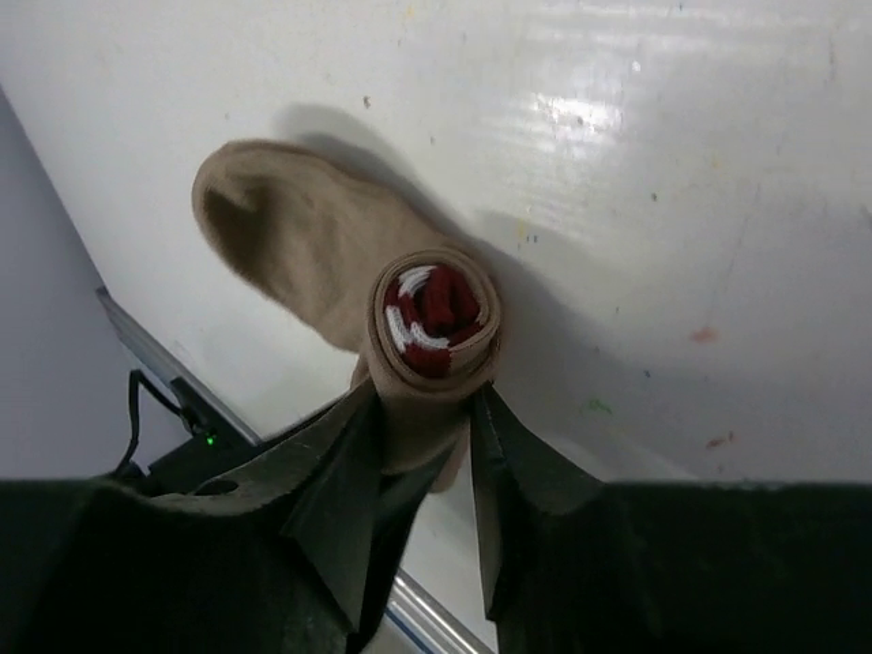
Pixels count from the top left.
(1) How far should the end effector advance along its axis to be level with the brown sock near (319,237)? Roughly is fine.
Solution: 2 inches
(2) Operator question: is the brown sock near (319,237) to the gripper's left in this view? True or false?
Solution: true
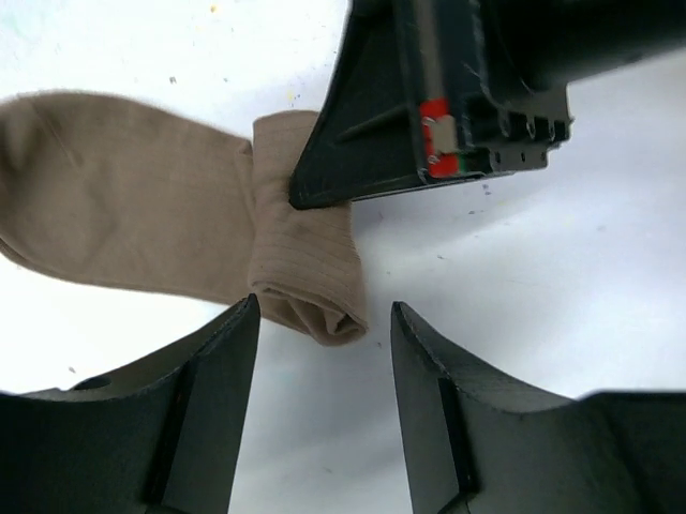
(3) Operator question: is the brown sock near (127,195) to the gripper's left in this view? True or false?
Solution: true
